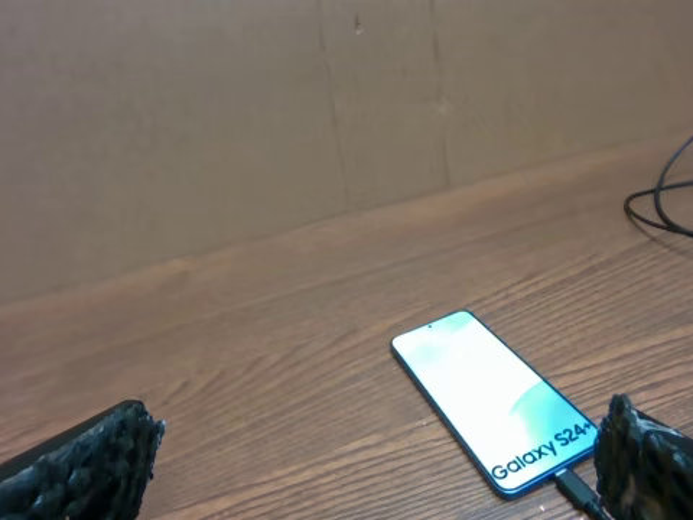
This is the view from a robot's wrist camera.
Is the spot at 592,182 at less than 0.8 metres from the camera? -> Yes
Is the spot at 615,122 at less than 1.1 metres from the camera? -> Yes
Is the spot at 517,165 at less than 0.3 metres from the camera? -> No
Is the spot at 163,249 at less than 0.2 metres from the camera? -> No
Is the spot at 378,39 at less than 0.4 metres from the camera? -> No
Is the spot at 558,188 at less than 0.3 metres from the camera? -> No
